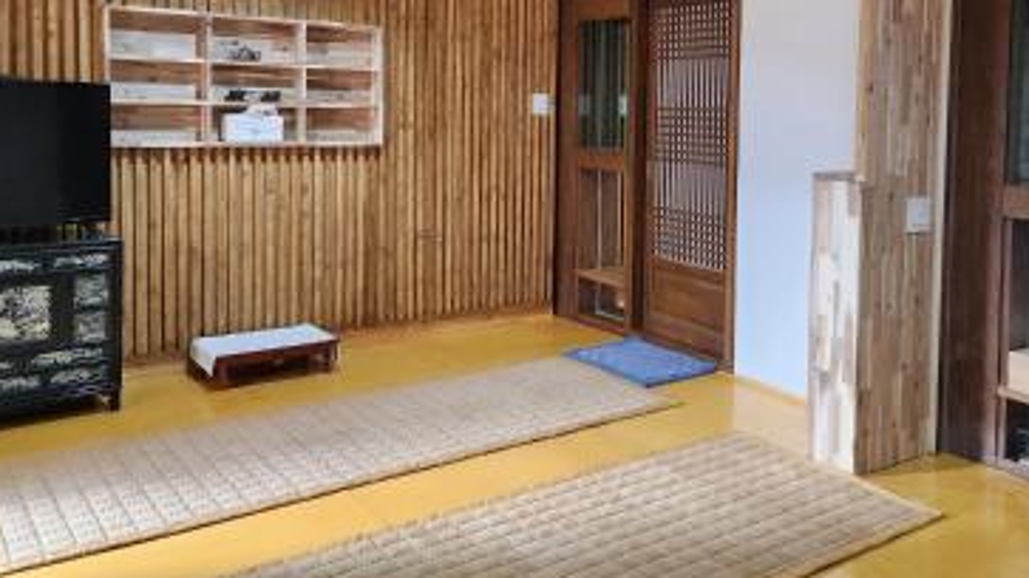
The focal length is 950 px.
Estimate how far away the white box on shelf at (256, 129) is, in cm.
550.4
